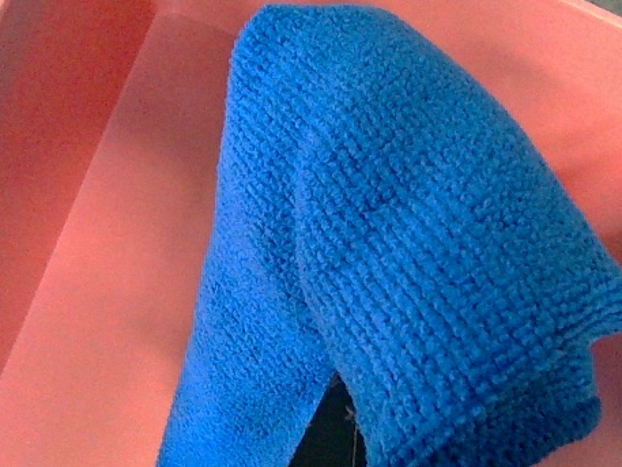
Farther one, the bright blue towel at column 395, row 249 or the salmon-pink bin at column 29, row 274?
The salmon-pink bin
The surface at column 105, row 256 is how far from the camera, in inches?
10.0 inches
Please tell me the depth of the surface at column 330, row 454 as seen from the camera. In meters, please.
0.068 meters
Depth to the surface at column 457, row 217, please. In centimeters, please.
7.5 centimeters
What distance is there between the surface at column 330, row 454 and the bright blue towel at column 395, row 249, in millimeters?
29 millimeters
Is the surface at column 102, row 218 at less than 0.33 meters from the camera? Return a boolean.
True
